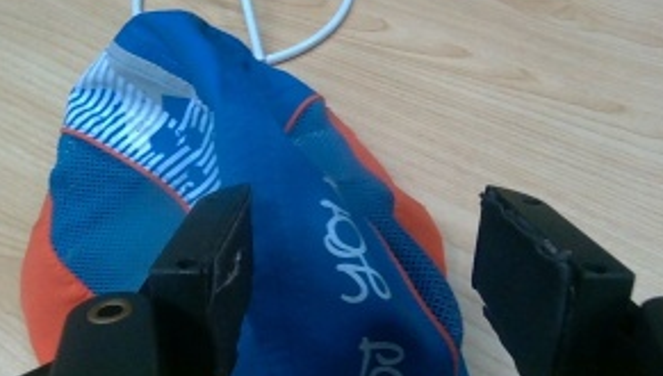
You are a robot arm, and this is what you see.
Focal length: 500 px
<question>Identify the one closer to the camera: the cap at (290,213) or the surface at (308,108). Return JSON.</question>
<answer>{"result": "cap at (290,213)"}</answer>
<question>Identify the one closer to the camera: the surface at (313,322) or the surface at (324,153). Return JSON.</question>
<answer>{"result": "surface at (313,322)"}</answer>
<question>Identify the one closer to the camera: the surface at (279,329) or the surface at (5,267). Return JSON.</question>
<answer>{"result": "surface at (279,329)"}</answer>
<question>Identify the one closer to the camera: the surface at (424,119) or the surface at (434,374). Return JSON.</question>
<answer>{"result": "surface at (434,374)"}</answer>
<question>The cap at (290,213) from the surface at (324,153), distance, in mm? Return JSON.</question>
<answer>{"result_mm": 81}</answer>
